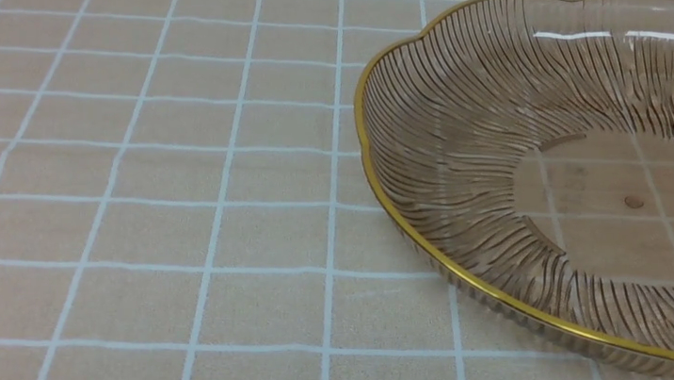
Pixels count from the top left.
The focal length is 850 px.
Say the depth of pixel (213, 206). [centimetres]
approx. 35.1 centimetres
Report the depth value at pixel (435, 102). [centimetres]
approx. 38.4 centimetres
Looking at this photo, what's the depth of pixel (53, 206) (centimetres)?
approx. 35.0 centimetres
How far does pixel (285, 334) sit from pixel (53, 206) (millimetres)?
approx. 118 millimetres
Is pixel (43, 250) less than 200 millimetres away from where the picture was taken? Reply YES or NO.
NO
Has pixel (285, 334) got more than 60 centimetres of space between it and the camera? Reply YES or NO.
NO
